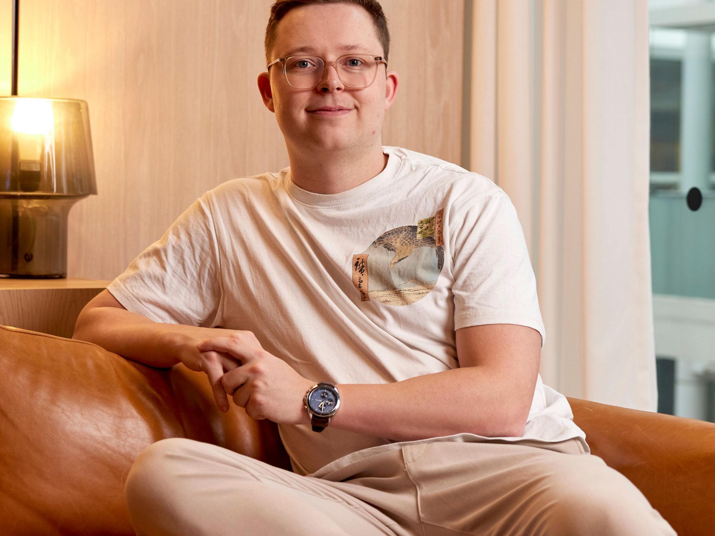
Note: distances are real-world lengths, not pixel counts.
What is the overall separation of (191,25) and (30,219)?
2.24 ft

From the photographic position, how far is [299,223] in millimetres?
1671

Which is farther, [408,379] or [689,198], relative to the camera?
[689,198]

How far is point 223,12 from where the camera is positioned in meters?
2.43

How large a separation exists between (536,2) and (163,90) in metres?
1.10

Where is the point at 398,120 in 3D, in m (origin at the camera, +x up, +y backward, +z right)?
(0.43, -2.77, 0.12)

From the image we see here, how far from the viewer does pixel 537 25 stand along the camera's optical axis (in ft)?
8.86

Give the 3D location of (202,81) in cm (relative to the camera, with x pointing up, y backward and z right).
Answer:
(48, -241, -40)

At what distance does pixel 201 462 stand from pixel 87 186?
0.99 metres

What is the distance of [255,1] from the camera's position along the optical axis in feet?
8.12

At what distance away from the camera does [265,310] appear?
64.8 inches

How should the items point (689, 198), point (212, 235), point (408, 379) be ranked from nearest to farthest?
point (408, 379)
point (212, 235)
point (689, 198)

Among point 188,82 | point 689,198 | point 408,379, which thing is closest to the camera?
point 408,379

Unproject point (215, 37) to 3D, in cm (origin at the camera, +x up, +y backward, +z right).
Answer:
(59, -242, -37)

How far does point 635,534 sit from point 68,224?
1.58 meters

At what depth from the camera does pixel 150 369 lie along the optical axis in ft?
5.34

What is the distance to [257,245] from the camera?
1.68 meters

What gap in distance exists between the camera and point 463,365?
4.98ft

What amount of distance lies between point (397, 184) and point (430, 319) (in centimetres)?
26

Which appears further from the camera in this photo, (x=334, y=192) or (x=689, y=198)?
(x=689, y=198)

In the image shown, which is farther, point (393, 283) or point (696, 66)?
point (696, 66)

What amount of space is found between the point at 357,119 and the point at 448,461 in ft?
2.03

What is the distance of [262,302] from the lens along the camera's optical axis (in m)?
1.65
